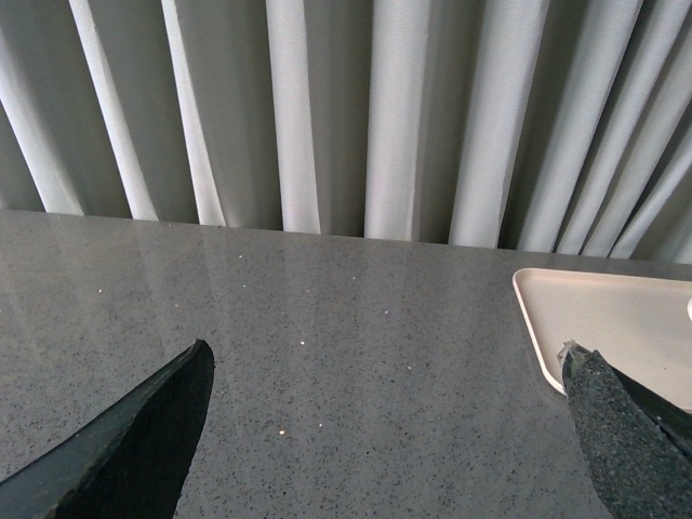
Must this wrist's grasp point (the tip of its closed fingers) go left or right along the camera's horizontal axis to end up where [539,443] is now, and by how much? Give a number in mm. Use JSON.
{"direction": "right", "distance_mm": 156}

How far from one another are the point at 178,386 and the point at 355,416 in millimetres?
323

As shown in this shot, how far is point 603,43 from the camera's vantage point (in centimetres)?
47.0

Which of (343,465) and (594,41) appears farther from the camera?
(594,41)

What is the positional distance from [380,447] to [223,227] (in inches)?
17.94

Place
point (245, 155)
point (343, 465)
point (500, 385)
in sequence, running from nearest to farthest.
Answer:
point (343, 465) → point (500, 385) → point (245, 155)

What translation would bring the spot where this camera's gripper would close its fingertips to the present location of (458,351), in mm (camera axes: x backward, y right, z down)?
(-354, 112, 70)

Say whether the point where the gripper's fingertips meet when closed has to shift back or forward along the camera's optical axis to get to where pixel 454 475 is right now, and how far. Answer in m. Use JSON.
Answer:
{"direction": "forward", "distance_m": 0.236}

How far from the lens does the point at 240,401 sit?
1.291 feet

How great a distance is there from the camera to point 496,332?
0.485m

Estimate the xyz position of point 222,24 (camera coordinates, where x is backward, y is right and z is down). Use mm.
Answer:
(-533, -153, -301)

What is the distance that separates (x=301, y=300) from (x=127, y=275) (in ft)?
0.795

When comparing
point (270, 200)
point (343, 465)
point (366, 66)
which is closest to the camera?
point (343, 465)

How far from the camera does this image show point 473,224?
2.108ft

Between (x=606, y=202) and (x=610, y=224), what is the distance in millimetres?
34

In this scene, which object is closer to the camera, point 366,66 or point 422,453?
point 422,453

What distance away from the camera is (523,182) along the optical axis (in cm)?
62.1

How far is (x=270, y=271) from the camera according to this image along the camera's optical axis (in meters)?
0.586

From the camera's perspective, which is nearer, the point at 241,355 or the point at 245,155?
the point at 241,355

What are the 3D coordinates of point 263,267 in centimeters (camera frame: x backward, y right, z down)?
(-59.3, -11.2, 0.2)

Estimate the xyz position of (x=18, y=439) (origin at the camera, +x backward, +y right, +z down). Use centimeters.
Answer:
(-35.8, -27.3, 14.5)

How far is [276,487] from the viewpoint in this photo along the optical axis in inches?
12.83

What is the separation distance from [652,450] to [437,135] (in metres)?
0.567

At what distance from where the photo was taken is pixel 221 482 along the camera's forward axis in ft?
1.074

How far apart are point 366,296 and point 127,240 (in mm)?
383

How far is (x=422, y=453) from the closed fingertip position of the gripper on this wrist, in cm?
28.9

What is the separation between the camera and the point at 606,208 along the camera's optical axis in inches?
23.31
